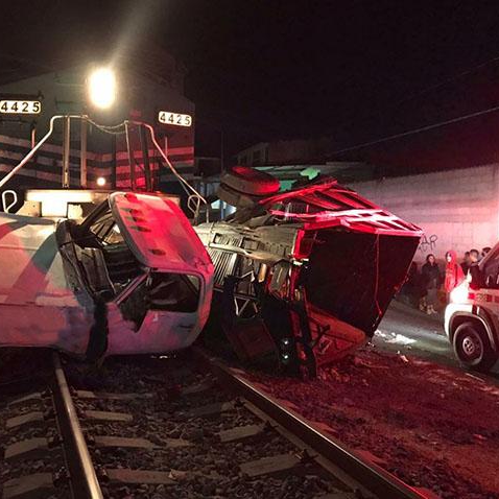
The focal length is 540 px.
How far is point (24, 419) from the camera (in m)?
4.906
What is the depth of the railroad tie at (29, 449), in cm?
428.5
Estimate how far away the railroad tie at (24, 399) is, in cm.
549.2
